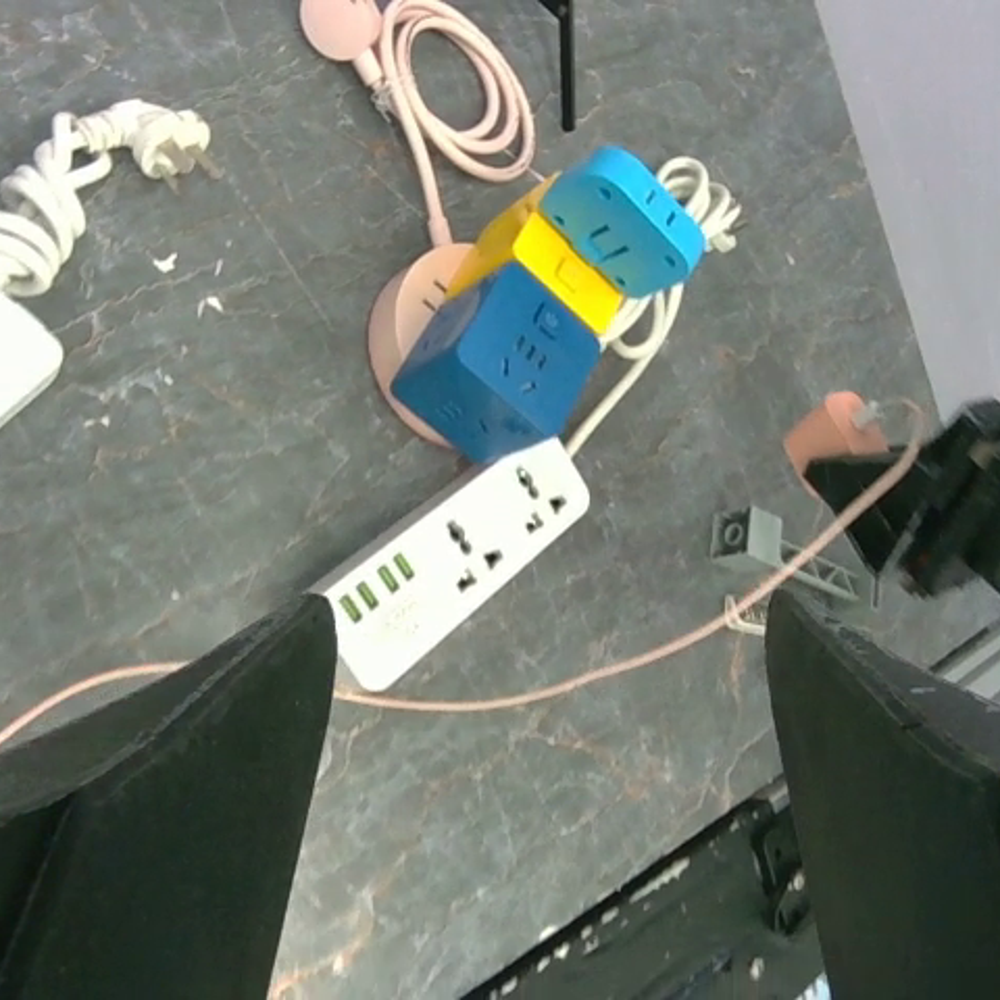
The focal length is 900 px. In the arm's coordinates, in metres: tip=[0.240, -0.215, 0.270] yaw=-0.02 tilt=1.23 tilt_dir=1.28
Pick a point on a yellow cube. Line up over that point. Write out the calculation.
Yellow cube: at (521, 238)
Where the gripper would land: (153, 693)
Error right in the picture ≈ 0.111 m
Error up in the picture ≈ 0.193 m
Picture right, in the arm's axes = (cos(yaw), sin(yaw)) = (cos(-0.02), sin(-0.02)) = (1.000, -0.020)
Picture up, in the arm's axes = (-sin(yaw), cos(yaw)) = (0.020, 1.000)
Move = error right × picture right + error up × picture up = 0.111 × (1.000, -0.020) + 0.193 × (0.020, 1.000) = (0.115, 0.191) m
New position = tip + move = (0.240, -0.215) + (0.115, 0.191) = (0.355, -0.024) m
Distance to move = √(0.115² + 0.191²) = 0.223 m
Lined up to begin with (within 0.02 m)? 0.223 ≥ 0.02, so no
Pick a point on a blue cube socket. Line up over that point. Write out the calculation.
Blue cube socket: at (496, 369)
Where the gripper would land: (153, 693)
Error right in the picture ≈ 0.100 m
Error up in the picture ≈ 0.130 m
Picture right, in the arm's axes = (cos(yaw), sin(yaw)) = (cos(-0.02), sin(-0.02)) = (1.000, -0.020)
Picture up, in the arm's axes = (-sin(yaw), cos(yaw)) = (0.020, 1.000)
Move = error right × picture right + error up × picture up = 0.100 × (1.000, -0.020) + 0.130 × (0.020, 1.000) = (0.103, 0.128) m
New position = tip + move = (0.240, -0.215) + (0.103, 0.128) = (0.343, -0.087) m
Distance to move = √(0.103² + 0.128²) = 0.164 m
Lined up to begin with (within 0.02 m)? 0.164 ≥ 0.02, so no
